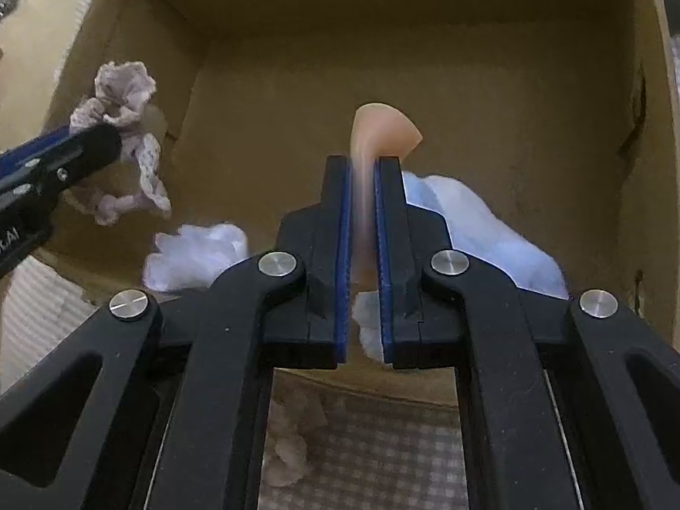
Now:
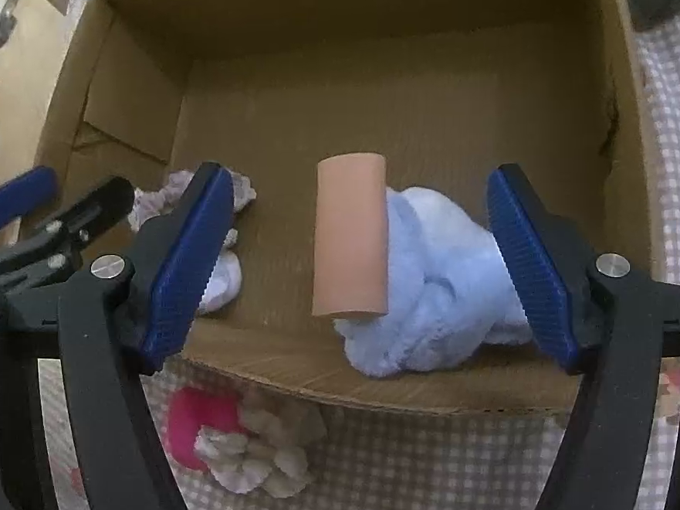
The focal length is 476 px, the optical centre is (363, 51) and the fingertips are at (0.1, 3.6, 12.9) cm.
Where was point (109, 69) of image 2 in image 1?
[125, 40]
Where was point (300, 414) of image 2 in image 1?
[302, 402]
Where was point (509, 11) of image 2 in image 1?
[537, 6]
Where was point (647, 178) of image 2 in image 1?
out of view
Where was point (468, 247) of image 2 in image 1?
[486, 239]
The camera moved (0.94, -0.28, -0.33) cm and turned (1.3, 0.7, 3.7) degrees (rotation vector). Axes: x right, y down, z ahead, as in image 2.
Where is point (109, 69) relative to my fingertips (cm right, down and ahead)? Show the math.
Same point in image 1: (125, 40)
Lens distortion: too large to triangulate
Estimated depth ≈ 27.1 cm
Right of the camera ≈ -16.1 cm
Down from the camera ≈ 1.1 cm
Offset = (right, down, depth) - fingertips = (-16.1, 1.1, 27.1) - (0.1, 3.6, 12.9) = (-16.2, -2.5, 14.2) cm
Between the fingers? no
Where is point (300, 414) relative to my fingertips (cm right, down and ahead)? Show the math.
Same point in image 1: (302, 402)
Lens distortion: too large to triangulate
Estimated depth ≈ 17.3 cm
Right of the camera ≈ -2.9 cm
Down from the camera ≈ 16.9 cm
Offset = (right, down, depth) - fingertips = (-2.9, 16.9, 17.3) - (0.1, 3.6, 12.9) = (-3.0, 13.3, 4.4) cm
Between the fingers? no
